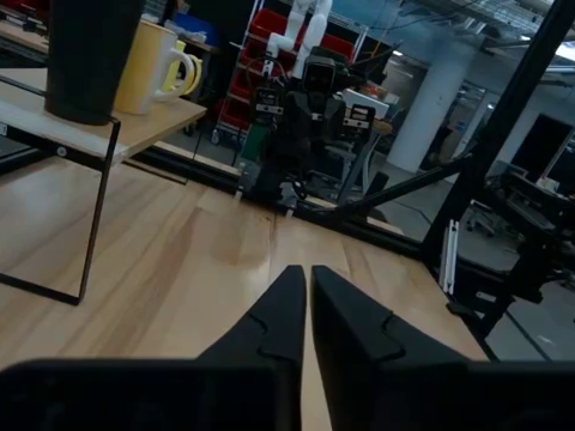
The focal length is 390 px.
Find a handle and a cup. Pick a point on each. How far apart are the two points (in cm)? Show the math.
Handle: at (162, 96), depth ≈ 46.8 cm
Cup: at (153, 53), depth ≈ 42.9 cm
Gap across the image ≈ 3.6 cm
Depth gap = 46.8 − 42.9 = 3.9 cm
Total distance = √(gap across the image² + depth gap²) = √(3.6² + 3.9²) = 5.3 cm
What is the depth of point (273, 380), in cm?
3.4
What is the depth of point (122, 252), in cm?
45.8
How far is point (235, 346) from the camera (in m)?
0.062
